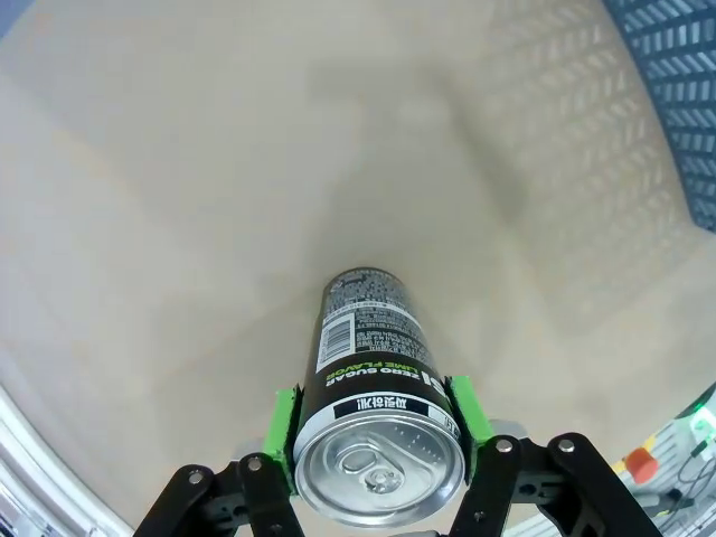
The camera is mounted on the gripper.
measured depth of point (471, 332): 25.3 cm
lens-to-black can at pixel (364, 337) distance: 14.2 cm
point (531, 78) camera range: 20.5 cm
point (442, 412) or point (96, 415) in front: point (442, 412)
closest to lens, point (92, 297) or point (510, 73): point (510, 73)
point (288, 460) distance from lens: 11.2 cm
